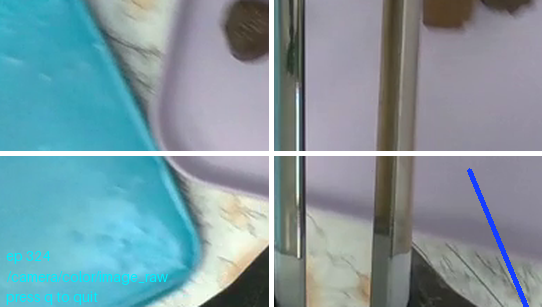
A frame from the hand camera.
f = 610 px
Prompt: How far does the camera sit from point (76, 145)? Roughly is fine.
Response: Looks like 30 cm.

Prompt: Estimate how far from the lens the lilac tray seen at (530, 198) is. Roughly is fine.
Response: The depth is 29 cm.

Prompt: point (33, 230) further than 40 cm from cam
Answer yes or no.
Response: no

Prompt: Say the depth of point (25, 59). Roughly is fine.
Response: The camera is 30 cm from point (25, 59).

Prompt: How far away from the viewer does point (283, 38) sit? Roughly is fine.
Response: I'd estimate 10 cm.

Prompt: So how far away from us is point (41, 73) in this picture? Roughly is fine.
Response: I'd say 30 cm.

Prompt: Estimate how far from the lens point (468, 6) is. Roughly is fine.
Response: About 26 cm.

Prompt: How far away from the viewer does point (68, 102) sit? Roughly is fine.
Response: 30 cm.

